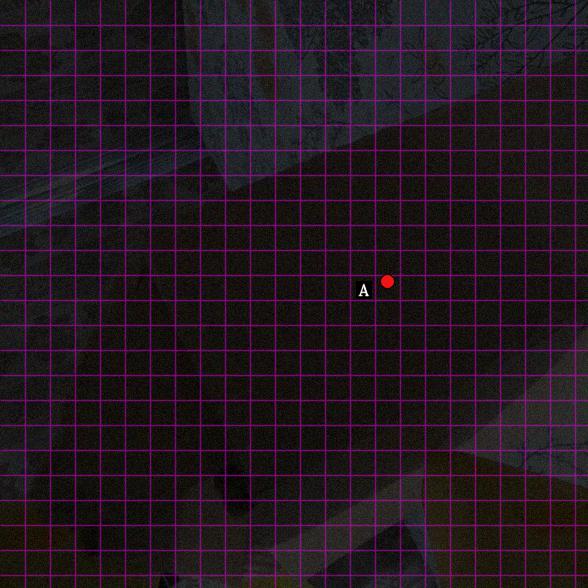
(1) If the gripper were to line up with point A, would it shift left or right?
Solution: right
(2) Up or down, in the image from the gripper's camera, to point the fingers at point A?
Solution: up
